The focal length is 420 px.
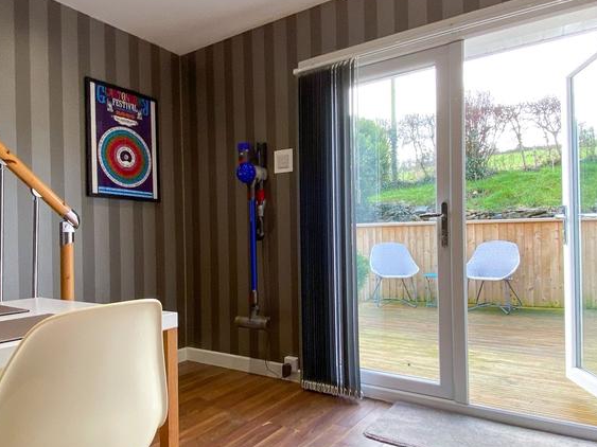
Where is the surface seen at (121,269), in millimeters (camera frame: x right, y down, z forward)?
(-1276, 339, 3018)

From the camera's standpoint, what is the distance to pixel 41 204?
2.59 metres

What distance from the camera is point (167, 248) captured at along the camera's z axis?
10.9ft

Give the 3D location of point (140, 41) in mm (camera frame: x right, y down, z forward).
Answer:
(-1172, -1340, 3176)

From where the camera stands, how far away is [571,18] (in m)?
2.06

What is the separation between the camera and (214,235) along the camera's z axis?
3.21 meters

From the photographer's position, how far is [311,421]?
219 centimetres

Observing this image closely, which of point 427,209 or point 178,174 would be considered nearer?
point 427,209

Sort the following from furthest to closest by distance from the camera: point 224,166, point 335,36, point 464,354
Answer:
point 224,166 → point 335,36 → point 464,354

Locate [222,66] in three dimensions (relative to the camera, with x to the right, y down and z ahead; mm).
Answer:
(-574, -1175, 3211)

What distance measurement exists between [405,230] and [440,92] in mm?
786

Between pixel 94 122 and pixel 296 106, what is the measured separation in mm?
1353

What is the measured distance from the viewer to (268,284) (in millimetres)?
2934

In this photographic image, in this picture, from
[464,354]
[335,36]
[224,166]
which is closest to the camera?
[464,354]

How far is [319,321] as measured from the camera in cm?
259

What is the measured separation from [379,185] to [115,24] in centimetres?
216

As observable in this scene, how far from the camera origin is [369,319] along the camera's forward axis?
261cm

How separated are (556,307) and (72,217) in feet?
12.6

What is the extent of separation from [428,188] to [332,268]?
0.73 metres

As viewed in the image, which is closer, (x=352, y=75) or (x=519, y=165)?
(x=352, y=75)

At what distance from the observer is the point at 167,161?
10.9ft

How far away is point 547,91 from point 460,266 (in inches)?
61.1

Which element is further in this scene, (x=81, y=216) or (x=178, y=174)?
(x=178, y=174)
